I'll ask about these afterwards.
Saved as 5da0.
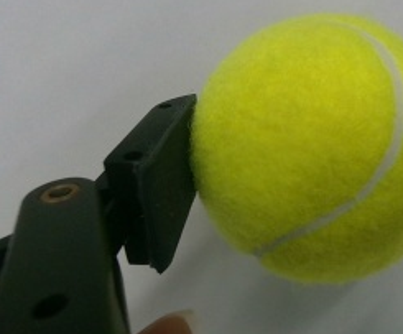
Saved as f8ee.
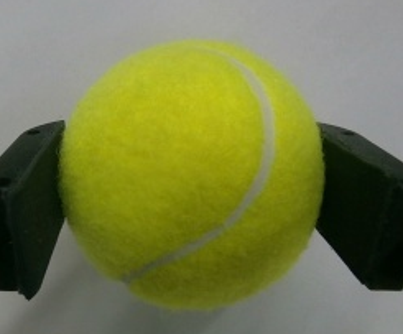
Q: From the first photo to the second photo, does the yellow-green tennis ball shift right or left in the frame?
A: left
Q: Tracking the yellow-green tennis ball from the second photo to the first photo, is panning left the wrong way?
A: yes
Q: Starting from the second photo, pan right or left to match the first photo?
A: left
